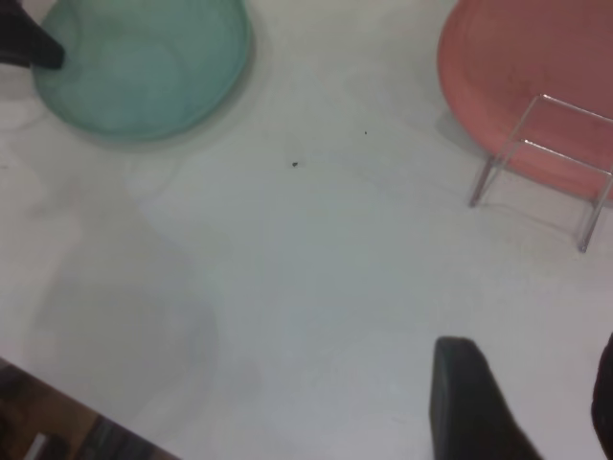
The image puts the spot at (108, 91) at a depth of fifty-six centimetres.
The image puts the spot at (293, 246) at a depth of forty-seven centimetres.
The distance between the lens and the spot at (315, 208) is forty-eight centimetres.
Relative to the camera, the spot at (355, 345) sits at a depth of forty-three centimetres.
